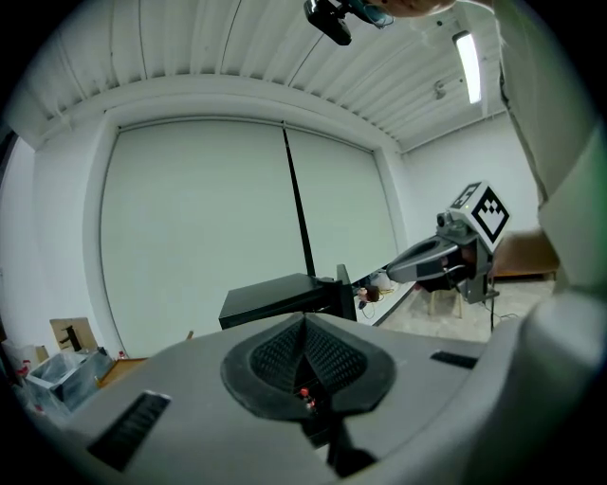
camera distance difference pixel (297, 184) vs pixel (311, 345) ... 1341 mm
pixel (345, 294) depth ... 456 mm
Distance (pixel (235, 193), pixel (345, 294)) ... 1138 mm
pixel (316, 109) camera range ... 1405 mm
